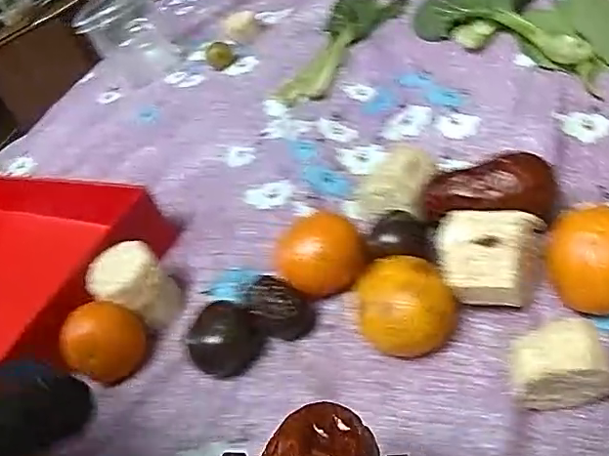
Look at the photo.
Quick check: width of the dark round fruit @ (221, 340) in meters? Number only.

0.027

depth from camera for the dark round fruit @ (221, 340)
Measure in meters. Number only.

0.212

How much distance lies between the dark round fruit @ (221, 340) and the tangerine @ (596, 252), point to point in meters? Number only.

0.130

